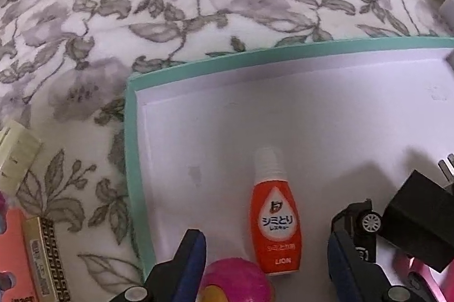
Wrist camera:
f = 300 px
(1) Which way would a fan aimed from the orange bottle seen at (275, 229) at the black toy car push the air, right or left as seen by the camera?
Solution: right
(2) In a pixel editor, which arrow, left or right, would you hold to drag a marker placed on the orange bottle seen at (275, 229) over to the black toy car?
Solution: right
